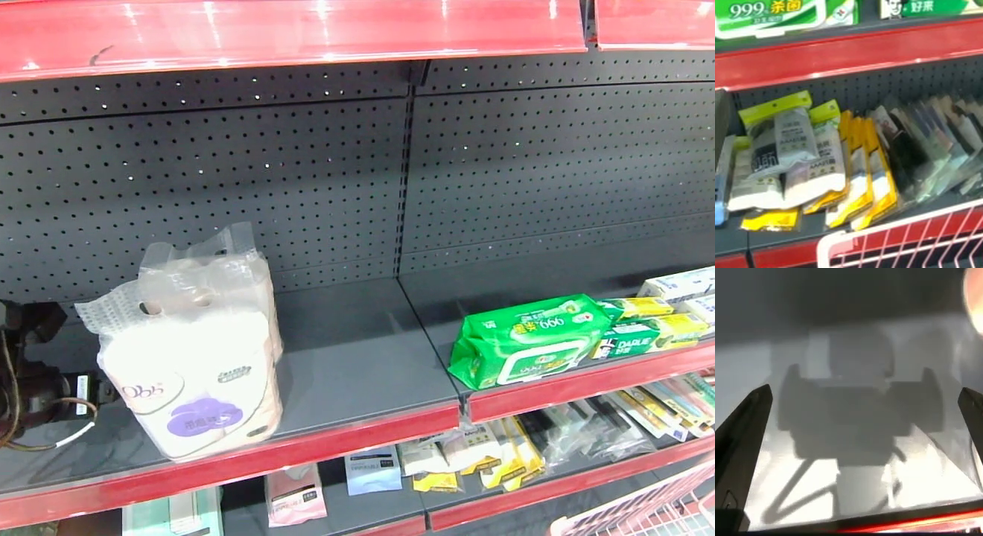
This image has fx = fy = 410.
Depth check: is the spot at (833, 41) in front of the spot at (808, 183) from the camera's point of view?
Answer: Yes.
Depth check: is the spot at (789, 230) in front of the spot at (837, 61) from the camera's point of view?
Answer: No.
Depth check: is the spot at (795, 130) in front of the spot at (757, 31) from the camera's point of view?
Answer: No.
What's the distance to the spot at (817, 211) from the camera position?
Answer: 781 mm.
